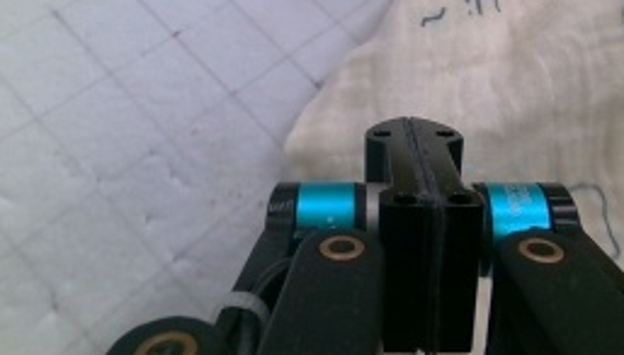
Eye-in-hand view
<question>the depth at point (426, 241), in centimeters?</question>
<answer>Approximately 7.7 centimeters.</answer>
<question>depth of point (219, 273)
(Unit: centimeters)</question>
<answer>Approximately 12.2 centimeters.</answer>
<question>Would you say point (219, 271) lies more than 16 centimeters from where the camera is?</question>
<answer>No.</answer>
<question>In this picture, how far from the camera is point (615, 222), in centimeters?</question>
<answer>Approximately 12.1 centimeters.</answer>
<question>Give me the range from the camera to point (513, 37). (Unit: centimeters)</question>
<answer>Approximately 13.9 centimeters.</answer>
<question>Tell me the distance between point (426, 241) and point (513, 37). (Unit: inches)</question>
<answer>Approximately 3.5 inches.</answer>
